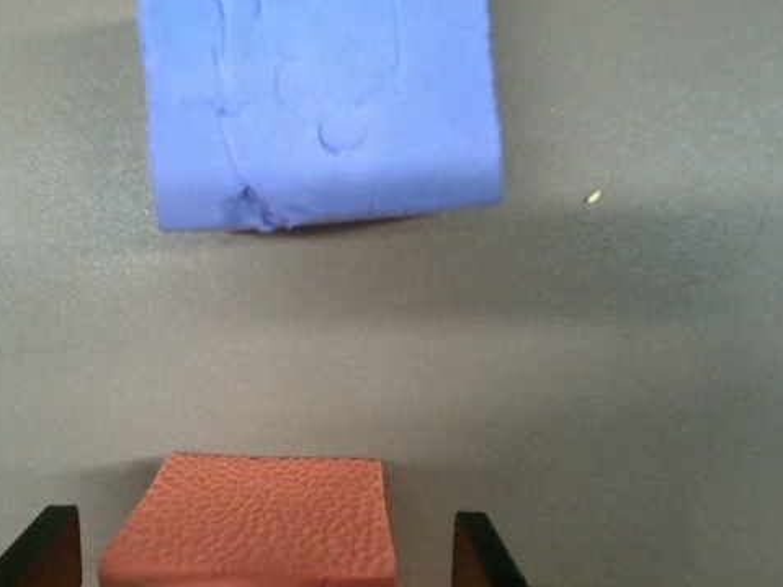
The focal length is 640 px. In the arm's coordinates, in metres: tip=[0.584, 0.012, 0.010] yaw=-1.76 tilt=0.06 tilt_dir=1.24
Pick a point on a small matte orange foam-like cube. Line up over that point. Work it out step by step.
Small matte orange foam-like cube: at (250, 571)
Where the gripper would land: (267, 547)
Gap right in the picture: about 0.002 m
Gap up in the picture: about 0.015 m (as if seen from straight overhead; perspective puts the point's pixel below the landing spot)
Picture right, in the arm's axes = (cos(yaw), sin(yaw)) = (cos(-1.76), sin(-1.76)) = (-0.188, -0.982)
Picture up, in the arm's axes = (-sin(yaw), cos(yaw)) = (0.982, -0.188)
Move = gap right * picture right + gap up * picture up = 0.002 * (-0.188, -0.982) + 0.015 * (0.982, -0.188) = (0.014, -0.005) m
Target = tip + move = (0.584, 0.012) + (0.014, -0.005) = (0.598, 0.007) m
Distance to move = sqrt(0.014^2 + (-0.005)^2) = 0.015 m
Already lined up (within 0.02 m)? 0.015 < 0.02, so yes
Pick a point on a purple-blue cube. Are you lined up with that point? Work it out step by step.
Purple-blue cube: at (319, 64)
Where the gripper would land: (267, 547)
Gap right in the picture: about 0.018 m
Gap up in the picture: about 0.107 m
Picture right, in the arm's axes = (cos(yaw), sin(yaw)) = (cos(-1.76), sin(-1.76)) = (-0.188, -0.982)
Picture up, in the arm's axes = (-sin(yaw), cos(yaw)) = (0.982, -0.188)
Move = gap right * picture right + gap up * picture up = 0.018 * (-0.188, -0.982) + 0.107 * (0.982, -0.188) = (0.102, -0.038) m
Target = tip + move = (0.584, 0.012) + (0.102, -0.038) = (0.686, -0.026) m
Distance to move = sqrt(0.102^2 + (-0.038)^2) = 0.109 m
Lined up (within 0.02 m)? 0.109 >= 0.02, so no
